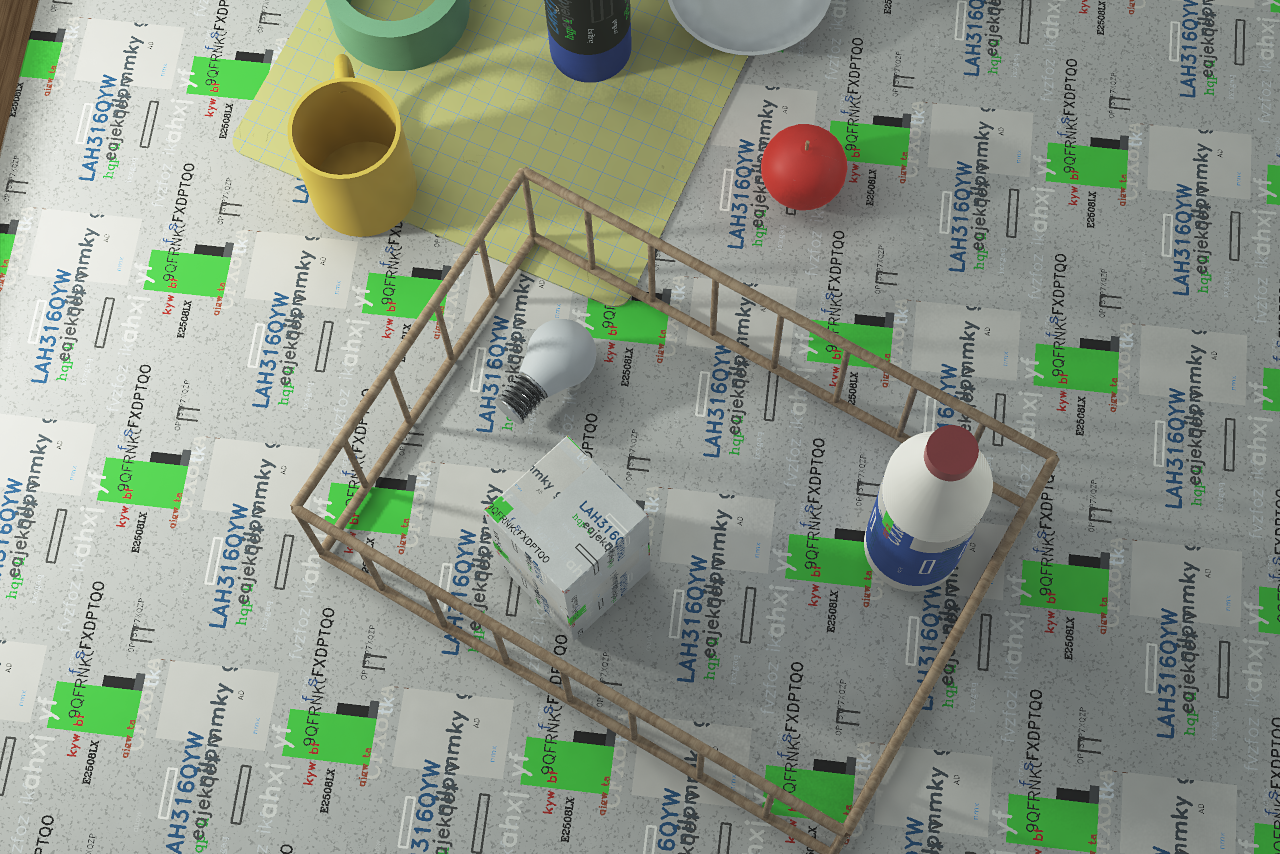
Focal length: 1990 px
(1) Is it the case that the spot at pixel <240, 246> lies farther from the camera than the box near <570, 537>? Return a boolean.
Solution: true
(2) I'm wondering how far the bulb near <548, 367> is from the bottle near <927, 508>. (Unit: m)
Solution: 0.29
(3) The bottle near <927, 508>: more than 0.6 meters from the lens or not? Return a boolean.
Solution: true
(4) depth of the mug near <350, 143>
(Unit: m)
Solution: 1.43
